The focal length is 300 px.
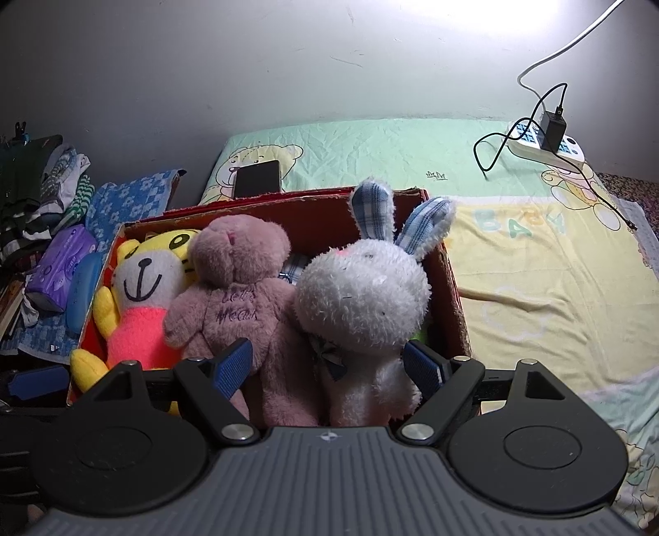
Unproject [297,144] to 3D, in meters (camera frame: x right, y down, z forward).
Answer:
(-0.060, -0.226, 0.533)

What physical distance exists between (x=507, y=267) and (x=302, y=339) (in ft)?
0.934

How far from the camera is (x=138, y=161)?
0.613 meters

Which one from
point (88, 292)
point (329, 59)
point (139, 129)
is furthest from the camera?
point (139, 129)

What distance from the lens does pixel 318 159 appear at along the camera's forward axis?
1.630 ft

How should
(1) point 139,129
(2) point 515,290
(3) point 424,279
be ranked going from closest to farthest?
1. (3) point 424,279
2. (2) point 515,290
3. (1) point 139,129

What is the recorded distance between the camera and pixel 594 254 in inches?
13.08

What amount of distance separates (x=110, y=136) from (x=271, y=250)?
668 mm

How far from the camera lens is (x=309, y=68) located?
482 millimetres

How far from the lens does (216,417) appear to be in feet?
0.197

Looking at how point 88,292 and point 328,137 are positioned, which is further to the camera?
point 328,137

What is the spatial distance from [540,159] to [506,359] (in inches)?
15.98

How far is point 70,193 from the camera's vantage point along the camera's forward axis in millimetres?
434

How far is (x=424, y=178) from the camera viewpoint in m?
0.447

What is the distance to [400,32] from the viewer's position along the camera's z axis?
16.48 inches

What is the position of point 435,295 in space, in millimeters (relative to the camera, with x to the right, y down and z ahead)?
(76, 20, 212)

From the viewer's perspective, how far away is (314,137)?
0.539 m

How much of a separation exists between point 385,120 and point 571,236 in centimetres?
41.1

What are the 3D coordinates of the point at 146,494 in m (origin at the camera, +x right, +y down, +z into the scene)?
(-0.032, 0.039, 0.035)

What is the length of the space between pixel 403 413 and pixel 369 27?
1.855ft

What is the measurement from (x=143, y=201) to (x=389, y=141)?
47.7cm

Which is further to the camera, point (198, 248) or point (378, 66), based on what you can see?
point (378, 66)

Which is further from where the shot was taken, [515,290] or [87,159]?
[87,159]
